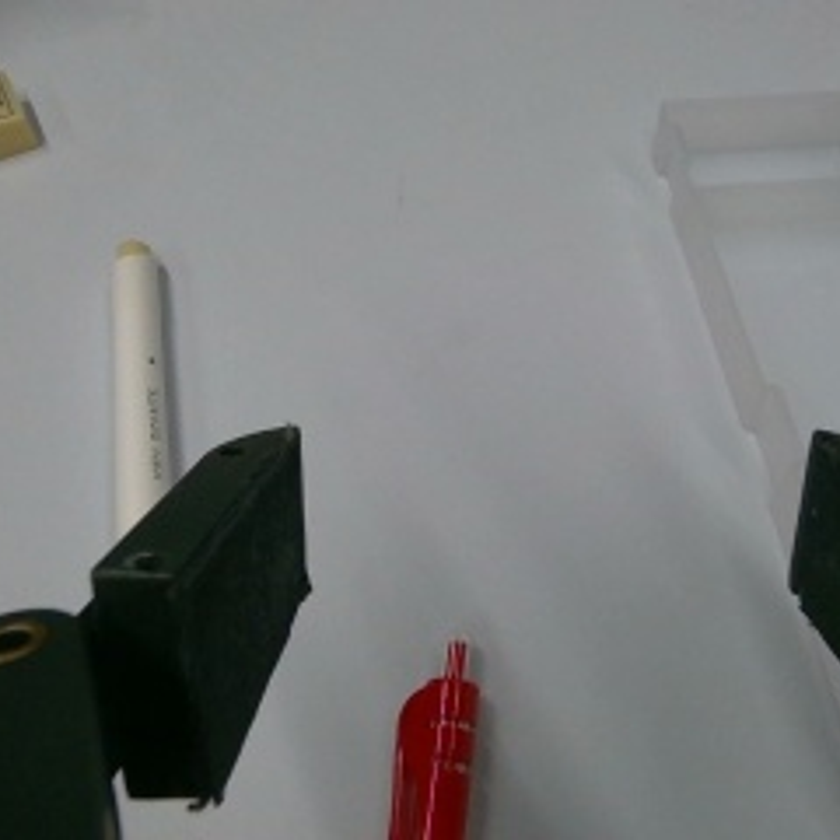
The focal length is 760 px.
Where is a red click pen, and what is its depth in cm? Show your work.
Position in the image: (435, 719)
Edges: (400, 738), (474, 744)
Size in pixels = sqrt((474 - 400)**2 + (744 - 738)**2) = 74 px
True size ~ 1.5 cm
Depth = focal length * true size / size in pixels = 760 * 1.5 / 74 = 15.4 cm
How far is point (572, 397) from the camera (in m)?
0.210
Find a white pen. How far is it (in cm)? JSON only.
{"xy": [145, 425], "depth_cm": 19.5}
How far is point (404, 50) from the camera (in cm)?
30.3
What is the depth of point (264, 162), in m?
0.265
